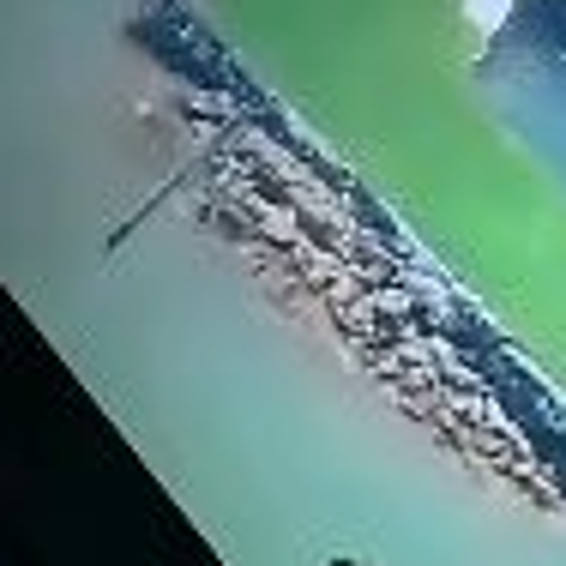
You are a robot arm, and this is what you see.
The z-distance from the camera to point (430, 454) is 0.442 m.
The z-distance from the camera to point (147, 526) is 0.460 m.
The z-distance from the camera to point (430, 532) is 0.435 m.
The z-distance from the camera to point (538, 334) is 0.442 m.
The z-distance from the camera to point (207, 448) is 0.464 m.
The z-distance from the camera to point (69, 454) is 0.476 m.
